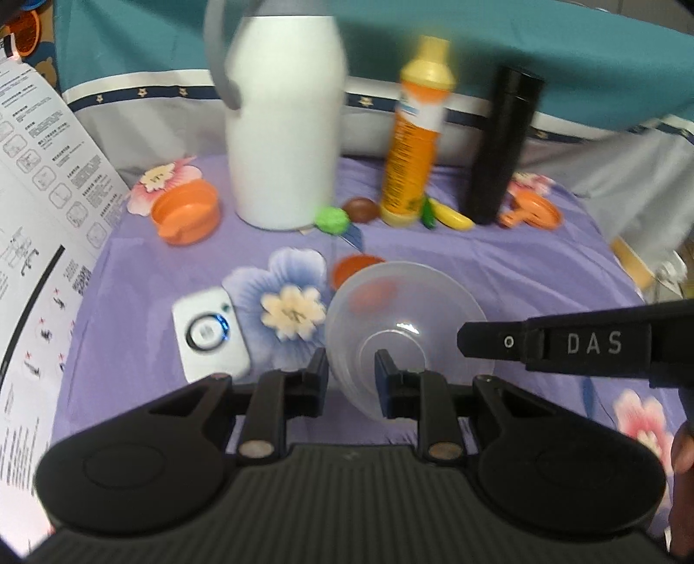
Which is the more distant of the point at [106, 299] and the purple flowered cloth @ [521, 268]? the purple flowered cloth @ [521, 268]
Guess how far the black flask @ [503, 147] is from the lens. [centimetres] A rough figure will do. 35 centimeters
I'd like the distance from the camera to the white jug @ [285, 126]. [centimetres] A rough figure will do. 29 centimeters
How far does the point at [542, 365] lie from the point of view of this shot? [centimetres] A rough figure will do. 9 centimeters
